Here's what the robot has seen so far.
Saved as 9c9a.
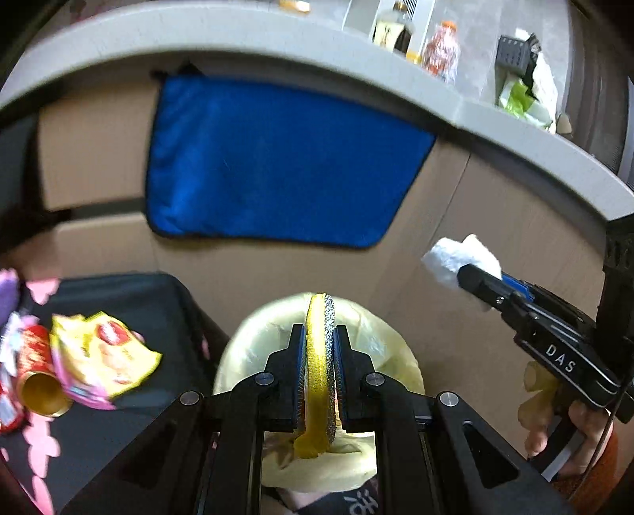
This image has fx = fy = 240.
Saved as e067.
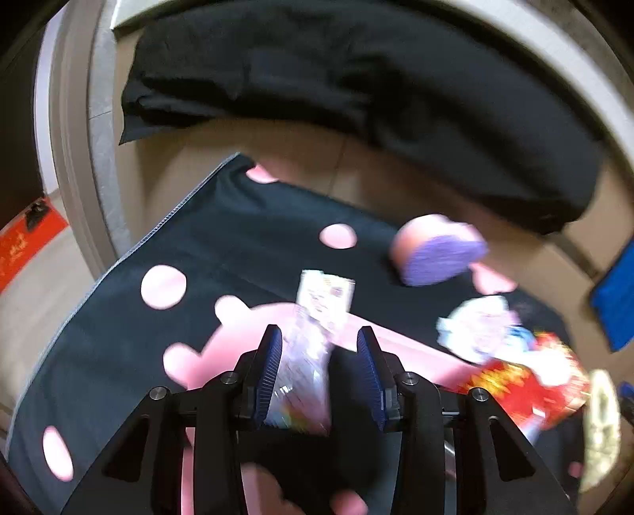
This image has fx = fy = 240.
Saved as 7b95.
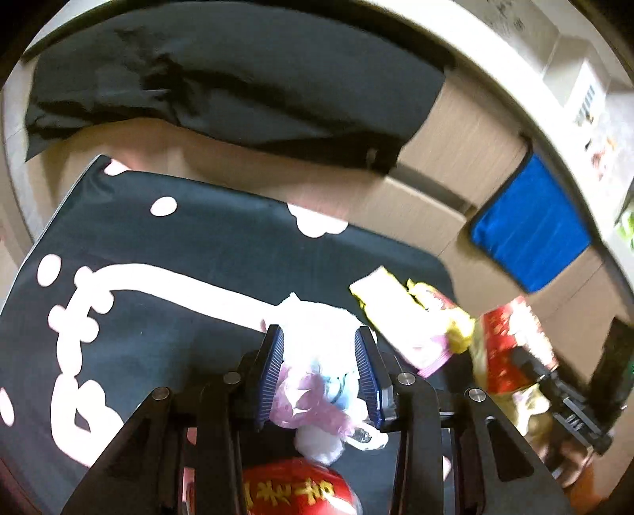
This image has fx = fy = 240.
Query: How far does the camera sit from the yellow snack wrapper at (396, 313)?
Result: 24.6 cm
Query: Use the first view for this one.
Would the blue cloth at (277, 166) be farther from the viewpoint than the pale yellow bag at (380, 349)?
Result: No
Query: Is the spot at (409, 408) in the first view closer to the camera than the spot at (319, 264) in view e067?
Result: Yes
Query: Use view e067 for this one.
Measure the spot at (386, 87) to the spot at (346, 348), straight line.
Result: 20.8 cm
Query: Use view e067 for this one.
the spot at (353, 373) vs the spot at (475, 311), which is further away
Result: The spot at (475, 311)
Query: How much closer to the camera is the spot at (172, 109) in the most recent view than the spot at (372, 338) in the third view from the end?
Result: 12.1 cm
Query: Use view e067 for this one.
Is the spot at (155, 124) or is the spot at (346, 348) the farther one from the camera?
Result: The spot at (155, 124)
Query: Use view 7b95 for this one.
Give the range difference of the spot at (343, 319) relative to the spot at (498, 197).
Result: -7.3 cm
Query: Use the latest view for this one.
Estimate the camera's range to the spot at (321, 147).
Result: 22.1 cm
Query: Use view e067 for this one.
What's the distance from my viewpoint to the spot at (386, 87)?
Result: 15.6 cm
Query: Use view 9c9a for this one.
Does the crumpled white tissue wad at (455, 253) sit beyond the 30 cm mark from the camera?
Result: No
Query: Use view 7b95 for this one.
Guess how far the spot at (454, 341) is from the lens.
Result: 24.7 cm
